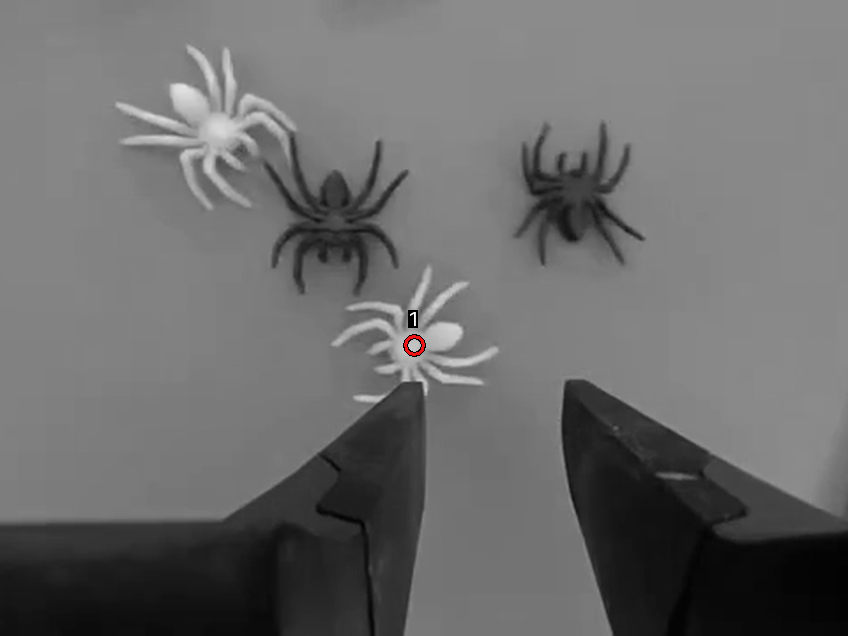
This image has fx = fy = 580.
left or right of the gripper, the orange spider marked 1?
left
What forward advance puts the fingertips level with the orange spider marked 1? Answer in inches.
roughly 0.6 inches
